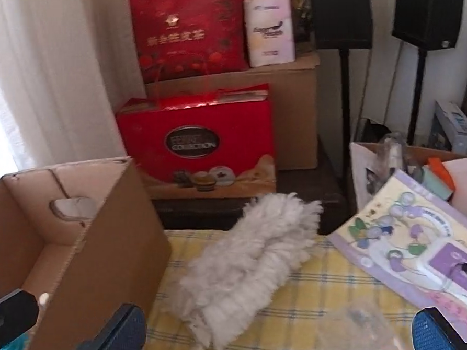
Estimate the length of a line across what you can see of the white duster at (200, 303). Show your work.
Actual size ≈ 7.6 cm
Edges: (175, 281), (238, 336)
Size in pixels = √((238 − 175)² + (336 − 281)²) = 84 px
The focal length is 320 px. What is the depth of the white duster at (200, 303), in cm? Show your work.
Distance from the camera = focal length × actual size / size in pixels = 320 × 7.6 / 84 = 29.0 cm
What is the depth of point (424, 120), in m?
1.029
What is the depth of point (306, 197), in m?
0.725
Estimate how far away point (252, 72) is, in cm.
61.4
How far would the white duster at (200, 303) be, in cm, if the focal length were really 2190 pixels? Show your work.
Distance from the camera = focal length × actual size / size in pixels = 2190 × 7.6 / 84 = 198.1 cm
